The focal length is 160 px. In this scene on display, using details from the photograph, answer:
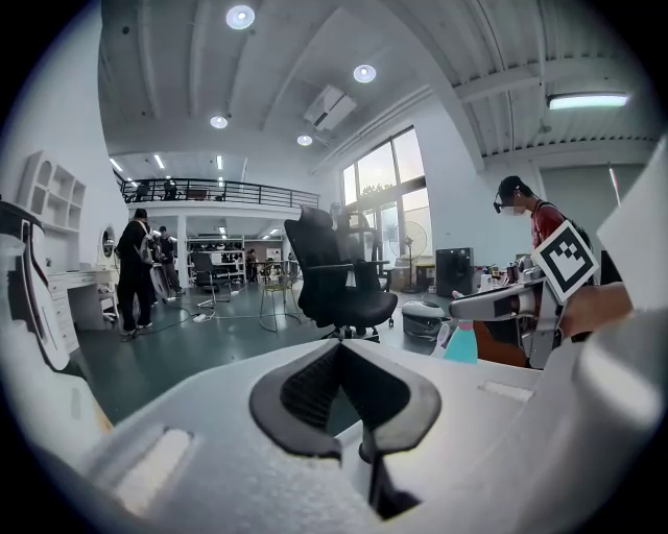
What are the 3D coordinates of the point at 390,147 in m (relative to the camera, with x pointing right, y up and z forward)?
(1.670, 3.601, 4.105)

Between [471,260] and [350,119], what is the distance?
5.45 m

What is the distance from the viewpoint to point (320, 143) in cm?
530.9

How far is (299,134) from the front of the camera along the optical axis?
4737mm

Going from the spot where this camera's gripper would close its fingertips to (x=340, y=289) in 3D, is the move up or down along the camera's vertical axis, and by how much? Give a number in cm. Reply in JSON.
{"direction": "down", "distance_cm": 16.1}

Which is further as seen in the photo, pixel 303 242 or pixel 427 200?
pixel 427 200

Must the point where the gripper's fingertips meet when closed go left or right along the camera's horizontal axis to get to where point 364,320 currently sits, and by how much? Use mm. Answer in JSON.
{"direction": "right", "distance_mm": 124}

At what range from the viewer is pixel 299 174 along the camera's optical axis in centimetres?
583.9

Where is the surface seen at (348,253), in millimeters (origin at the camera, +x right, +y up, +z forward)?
(102, 89, 1421)

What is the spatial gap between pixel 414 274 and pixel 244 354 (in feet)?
10.77

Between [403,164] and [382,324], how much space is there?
4391 millimetres

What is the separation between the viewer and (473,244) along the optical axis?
97.83 inches

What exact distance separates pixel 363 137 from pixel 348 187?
6.468 feet

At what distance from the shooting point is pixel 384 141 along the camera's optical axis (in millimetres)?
4243

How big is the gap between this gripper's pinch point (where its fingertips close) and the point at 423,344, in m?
1.47

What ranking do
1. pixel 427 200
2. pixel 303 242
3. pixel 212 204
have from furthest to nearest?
pixel 212 204
pixel 427 200
pixel 303 242

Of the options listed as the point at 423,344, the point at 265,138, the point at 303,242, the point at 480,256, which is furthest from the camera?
the point at 265,138

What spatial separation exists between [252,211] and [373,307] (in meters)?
5.34

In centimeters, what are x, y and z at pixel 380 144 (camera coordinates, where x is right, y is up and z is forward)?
(143.8, 394.8, 439.7)

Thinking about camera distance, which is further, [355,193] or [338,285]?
[355,193]

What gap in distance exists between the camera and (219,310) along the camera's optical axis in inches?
83.34

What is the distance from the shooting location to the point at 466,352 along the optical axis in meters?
0.26

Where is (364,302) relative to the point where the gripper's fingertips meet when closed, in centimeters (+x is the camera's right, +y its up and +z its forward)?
(16.0, -18.2, 81.3)

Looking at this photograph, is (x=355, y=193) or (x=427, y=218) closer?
(x=427, y=218)

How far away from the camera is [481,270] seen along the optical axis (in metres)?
2.28

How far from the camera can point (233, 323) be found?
1684 mm

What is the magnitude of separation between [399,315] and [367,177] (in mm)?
4789
